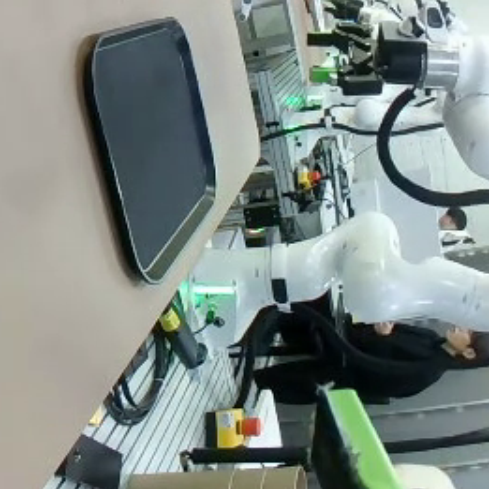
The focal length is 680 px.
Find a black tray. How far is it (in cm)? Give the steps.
Location: (141, 83)
Edge pixels: (128, 29), (178, 254)
Size in pixels = √((178 − 128)² + (254 − 29)²) = 230 px
Physical size ≈ 26.2 cm
Depth = focal length × physical size ÷ size in pixels = 680 × 26.2 ÷ 230 = 77.5 cm
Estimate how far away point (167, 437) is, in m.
1.085
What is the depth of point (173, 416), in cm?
112.0
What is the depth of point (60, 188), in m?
0.565
